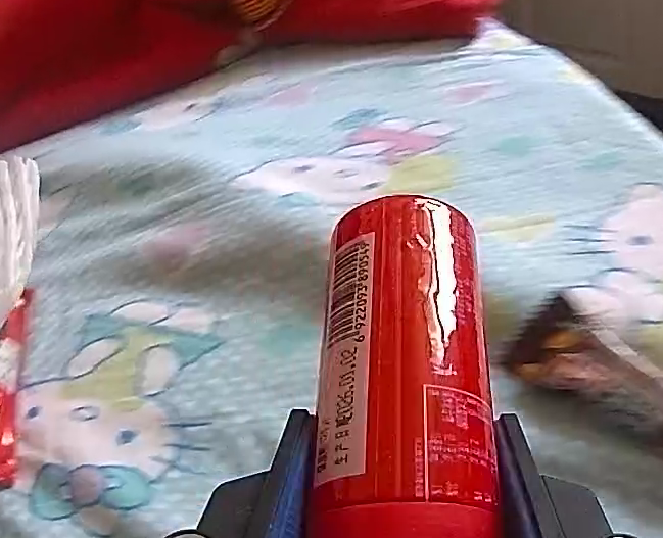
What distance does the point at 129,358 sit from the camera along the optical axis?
0.789 ft

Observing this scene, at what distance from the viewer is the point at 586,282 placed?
20.9cm

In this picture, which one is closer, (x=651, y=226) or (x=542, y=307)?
(x=542, y=307)

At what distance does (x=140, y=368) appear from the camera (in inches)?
9.24

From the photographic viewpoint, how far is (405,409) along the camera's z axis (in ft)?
0.339

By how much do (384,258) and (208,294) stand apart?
0.477 ft

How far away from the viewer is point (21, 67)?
17.60 inches

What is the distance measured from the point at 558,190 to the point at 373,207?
158 millimetres

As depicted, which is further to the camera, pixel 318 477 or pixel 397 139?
pixel 397 139

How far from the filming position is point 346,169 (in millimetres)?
312

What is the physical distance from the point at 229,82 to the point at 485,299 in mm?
325

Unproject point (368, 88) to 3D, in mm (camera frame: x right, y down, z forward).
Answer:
(22, -116, 393)

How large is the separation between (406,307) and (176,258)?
7.03 inches

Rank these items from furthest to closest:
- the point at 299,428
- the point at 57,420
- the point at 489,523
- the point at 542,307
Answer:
the point at 57,420
the point at 542,307
the point at 299,428
the point at 489,523

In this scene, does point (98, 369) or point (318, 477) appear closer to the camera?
point (318, 477)

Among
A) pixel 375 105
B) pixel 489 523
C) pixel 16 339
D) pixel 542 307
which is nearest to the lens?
pixel 489 523

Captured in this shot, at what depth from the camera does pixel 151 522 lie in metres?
0.177

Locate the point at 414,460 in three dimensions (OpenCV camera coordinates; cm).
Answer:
(1.3, 3.1, 9.7)

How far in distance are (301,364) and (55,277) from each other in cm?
15.6

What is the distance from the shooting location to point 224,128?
37.8 centimetres

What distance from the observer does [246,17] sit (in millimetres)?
480

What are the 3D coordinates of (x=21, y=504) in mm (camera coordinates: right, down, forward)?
(-111, 81, 191)
